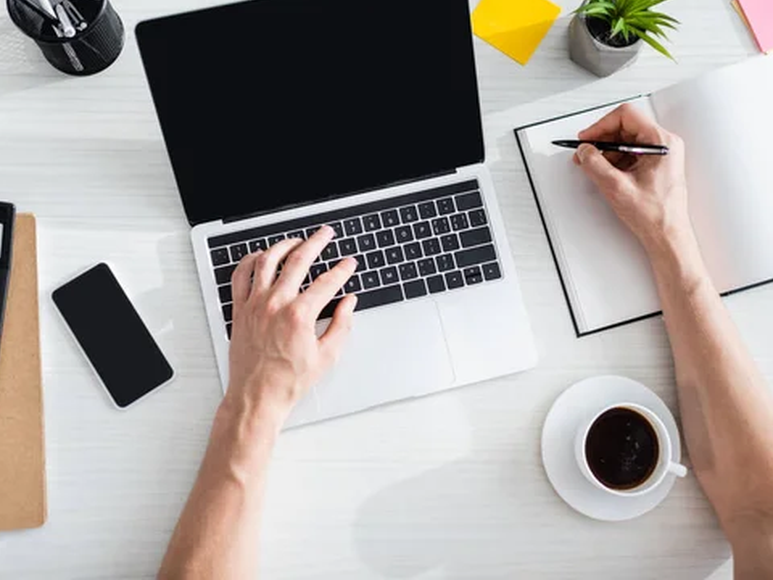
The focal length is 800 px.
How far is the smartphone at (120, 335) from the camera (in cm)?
96.7
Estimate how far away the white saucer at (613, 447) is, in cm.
96.0
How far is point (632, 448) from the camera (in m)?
0.896
